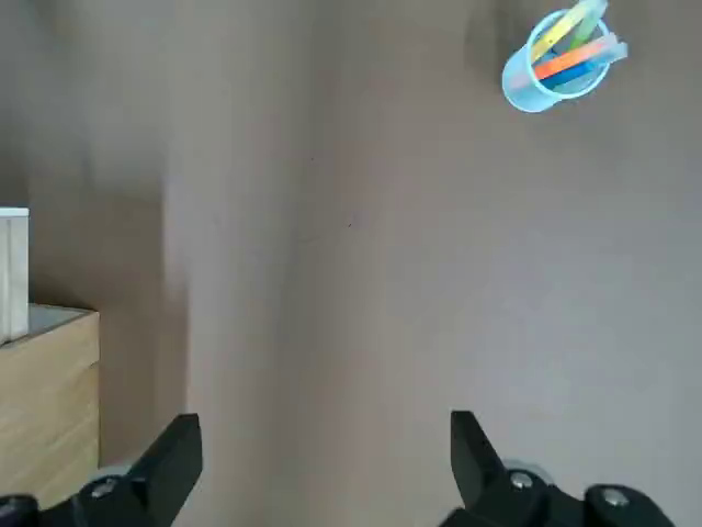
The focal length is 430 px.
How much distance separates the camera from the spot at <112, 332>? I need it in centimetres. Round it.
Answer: 62
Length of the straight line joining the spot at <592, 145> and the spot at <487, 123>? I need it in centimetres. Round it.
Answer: 14
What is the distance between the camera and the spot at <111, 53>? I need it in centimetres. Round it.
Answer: 56
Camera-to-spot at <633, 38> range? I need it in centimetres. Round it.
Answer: 53
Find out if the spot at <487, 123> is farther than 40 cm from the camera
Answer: yes
